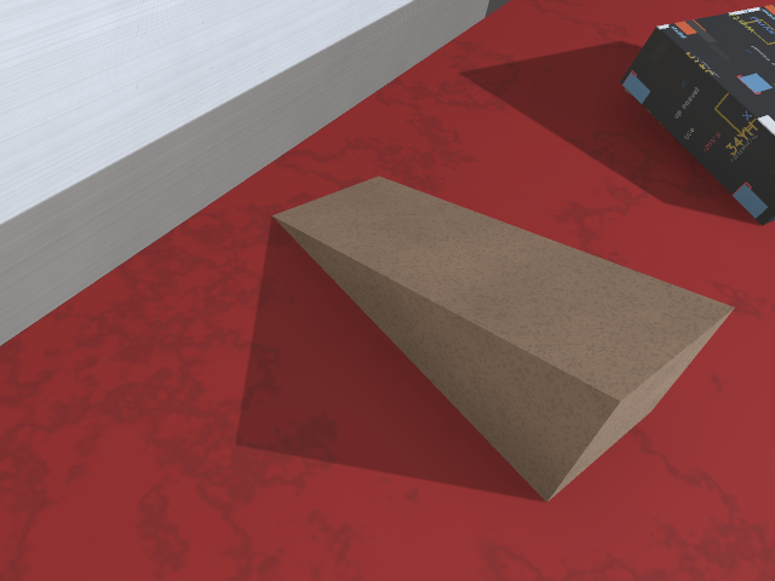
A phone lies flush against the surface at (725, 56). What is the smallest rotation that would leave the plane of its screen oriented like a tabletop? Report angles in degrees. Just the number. 11
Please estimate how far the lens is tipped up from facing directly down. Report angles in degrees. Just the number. 44
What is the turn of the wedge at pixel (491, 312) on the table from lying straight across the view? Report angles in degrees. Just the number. 51
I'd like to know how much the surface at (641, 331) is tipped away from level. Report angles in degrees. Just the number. 20
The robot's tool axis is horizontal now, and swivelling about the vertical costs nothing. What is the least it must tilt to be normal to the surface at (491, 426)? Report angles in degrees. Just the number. 0
